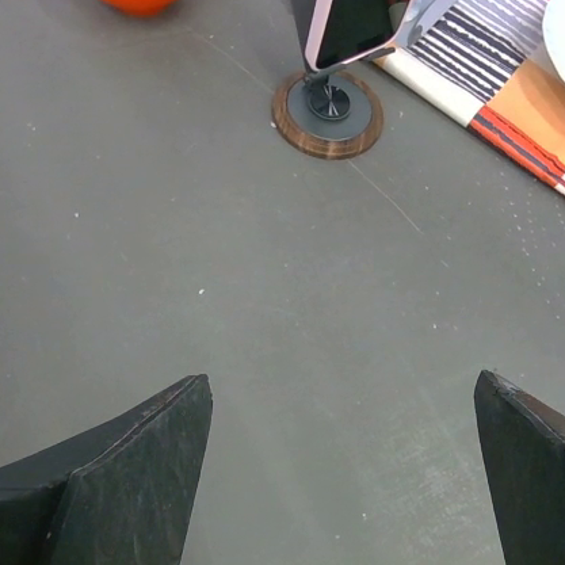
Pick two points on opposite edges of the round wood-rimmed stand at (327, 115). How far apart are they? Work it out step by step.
Physical span: about 9.3 cm
Opposite edges: (273, 115), (382, 115)
Apparent span = 382 - 273 = 109 px
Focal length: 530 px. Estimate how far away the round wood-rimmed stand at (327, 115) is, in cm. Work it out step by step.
Depth = focal length * physical span / apparent span = 530 * 9.3 / 109 = 45.2 cm
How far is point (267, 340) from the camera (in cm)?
36.4
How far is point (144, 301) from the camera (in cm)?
36.0
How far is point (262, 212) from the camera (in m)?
0.401
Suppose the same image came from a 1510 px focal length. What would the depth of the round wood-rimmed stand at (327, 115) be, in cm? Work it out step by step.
Depth = focal length * physical span / apparent span = 1510 * 9.3 / 109 = 128.8 cm
